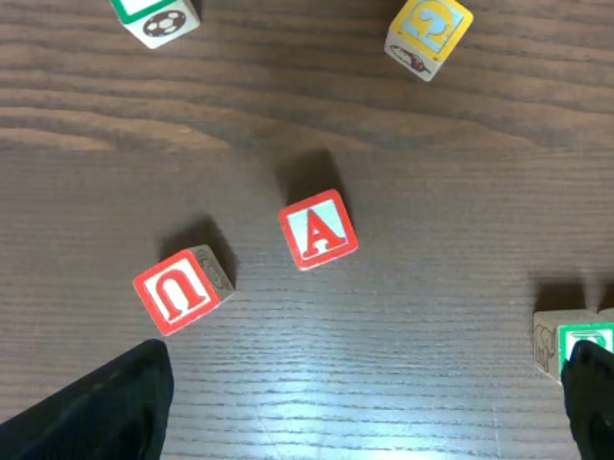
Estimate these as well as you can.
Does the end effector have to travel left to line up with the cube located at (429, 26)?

no

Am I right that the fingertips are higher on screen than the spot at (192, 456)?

Yes.

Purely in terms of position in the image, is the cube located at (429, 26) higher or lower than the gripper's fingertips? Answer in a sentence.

The cube located at (429, 26) is higher in the image.

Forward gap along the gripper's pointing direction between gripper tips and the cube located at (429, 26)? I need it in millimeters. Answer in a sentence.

Looking down the gripper's axis, the fingertips are behind the cube located at (429, 26) by 160 mm.

